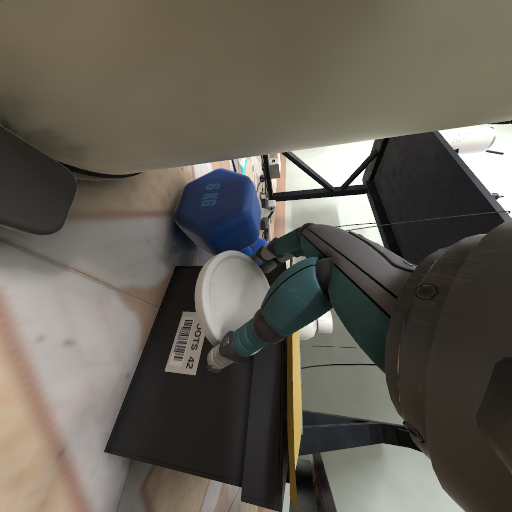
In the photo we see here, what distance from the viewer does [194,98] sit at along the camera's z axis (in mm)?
85

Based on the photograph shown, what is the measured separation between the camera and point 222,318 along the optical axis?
128mm

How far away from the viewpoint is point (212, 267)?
0.439 feet

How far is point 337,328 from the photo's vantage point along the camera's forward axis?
1.169m

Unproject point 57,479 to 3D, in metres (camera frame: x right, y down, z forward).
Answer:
(-0.161, 0.182, 0.149)

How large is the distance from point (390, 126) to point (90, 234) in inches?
10.02

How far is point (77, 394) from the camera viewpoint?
16.4 cm

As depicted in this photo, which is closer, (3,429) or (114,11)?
(114,11)

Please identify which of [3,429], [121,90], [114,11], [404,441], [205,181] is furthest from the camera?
[404,441]

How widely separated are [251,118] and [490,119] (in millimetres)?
142

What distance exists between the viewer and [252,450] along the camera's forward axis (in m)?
0.160

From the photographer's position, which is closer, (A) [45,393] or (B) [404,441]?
(A) [45,393]

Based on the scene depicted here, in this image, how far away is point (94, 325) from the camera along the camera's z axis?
179 millimetres

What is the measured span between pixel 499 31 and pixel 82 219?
269 millimetres

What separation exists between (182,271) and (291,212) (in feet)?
5.337

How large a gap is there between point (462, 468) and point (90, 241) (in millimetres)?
247

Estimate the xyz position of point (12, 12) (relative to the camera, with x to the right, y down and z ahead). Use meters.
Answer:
(-0.082, -0.082, 0.062)

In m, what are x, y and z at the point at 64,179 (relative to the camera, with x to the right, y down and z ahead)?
(-0.127, -0.051, 0.122)

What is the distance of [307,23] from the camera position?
61 millimetres

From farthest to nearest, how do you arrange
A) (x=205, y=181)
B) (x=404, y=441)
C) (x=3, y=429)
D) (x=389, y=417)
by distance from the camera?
(x=389, y=417) → (x=404, y=441) → (x=205, y=181) → (x=3, y=429)

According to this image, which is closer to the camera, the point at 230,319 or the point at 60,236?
the point at 230,319

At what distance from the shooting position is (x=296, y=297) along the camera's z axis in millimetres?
77

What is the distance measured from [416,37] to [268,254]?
0.420 ft
